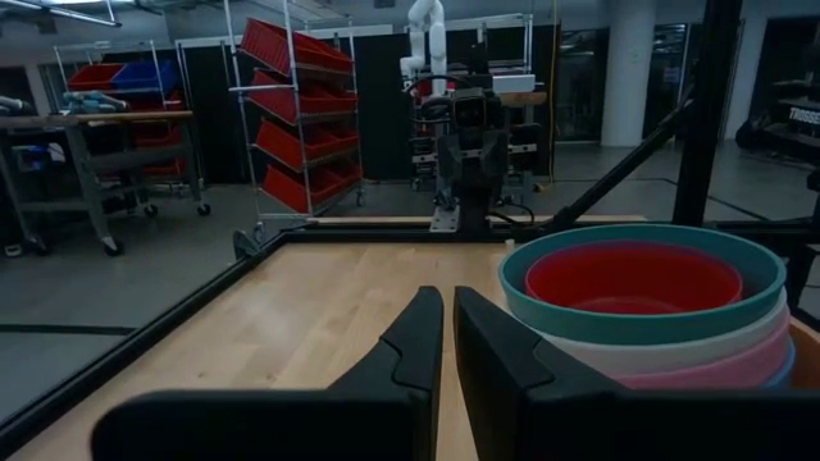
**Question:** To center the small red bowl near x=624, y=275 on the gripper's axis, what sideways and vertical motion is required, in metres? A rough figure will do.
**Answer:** 0.15 m to the right, then 0.08 m down.

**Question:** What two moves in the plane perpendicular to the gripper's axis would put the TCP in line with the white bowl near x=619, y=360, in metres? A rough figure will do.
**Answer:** 0.09 m to the right, then 0.07 m down.

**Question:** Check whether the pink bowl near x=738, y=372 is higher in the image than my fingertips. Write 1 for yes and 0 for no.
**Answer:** 0.

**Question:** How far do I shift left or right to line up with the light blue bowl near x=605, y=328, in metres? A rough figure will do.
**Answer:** 0.08 m to the right.

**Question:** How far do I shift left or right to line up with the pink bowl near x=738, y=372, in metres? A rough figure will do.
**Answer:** 0.14 m to the right.

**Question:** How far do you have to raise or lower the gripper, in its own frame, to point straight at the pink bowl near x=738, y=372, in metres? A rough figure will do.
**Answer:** 0.07 m down.

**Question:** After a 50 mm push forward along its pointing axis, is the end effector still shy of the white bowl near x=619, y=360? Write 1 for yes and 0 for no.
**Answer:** 1

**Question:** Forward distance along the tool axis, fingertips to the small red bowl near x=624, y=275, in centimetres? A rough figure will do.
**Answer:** 19 cm.

